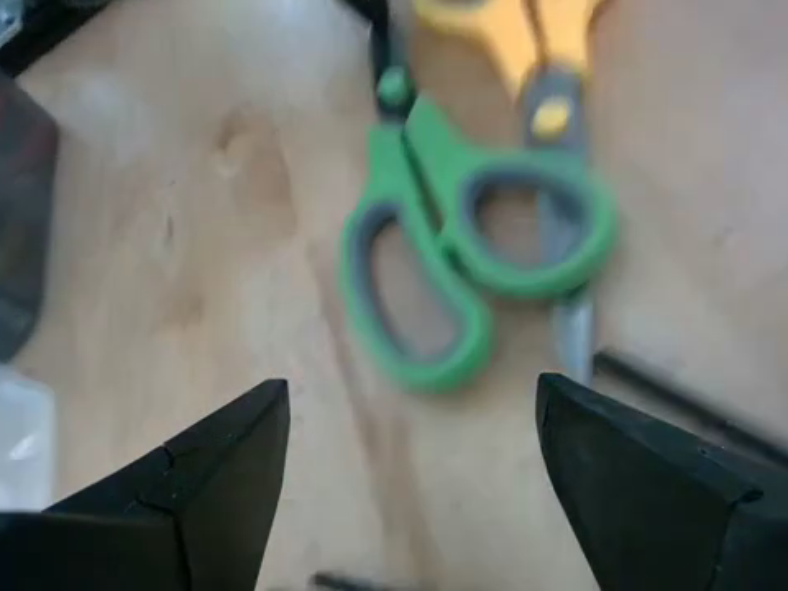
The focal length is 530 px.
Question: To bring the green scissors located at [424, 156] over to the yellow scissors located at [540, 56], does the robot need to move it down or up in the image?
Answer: up

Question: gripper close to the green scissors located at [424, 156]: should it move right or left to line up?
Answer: right

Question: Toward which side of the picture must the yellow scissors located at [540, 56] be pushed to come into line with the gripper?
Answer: left

